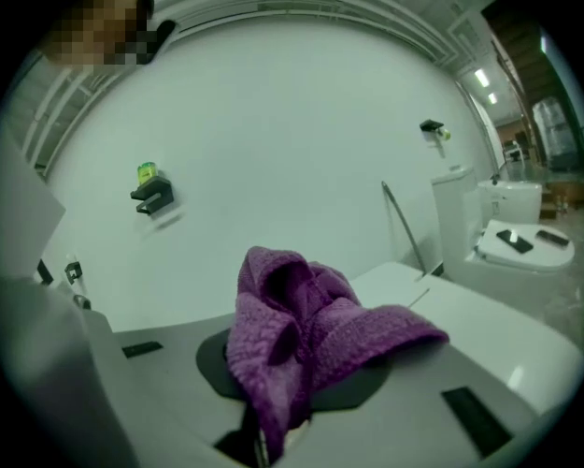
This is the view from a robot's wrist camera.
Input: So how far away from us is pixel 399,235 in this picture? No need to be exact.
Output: approximately 64 cm
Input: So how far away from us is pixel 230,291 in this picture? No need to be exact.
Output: approximately 53 cm
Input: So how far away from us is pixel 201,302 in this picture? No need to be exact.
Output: approximately 51 cm
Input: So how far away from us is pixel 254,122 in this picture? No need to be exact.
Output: approximately 51 cm
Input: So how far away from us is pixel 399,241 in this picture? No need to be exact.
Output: approximately 64 cm
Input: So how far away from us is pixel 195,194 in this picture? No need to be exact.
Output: approximately 49 cm
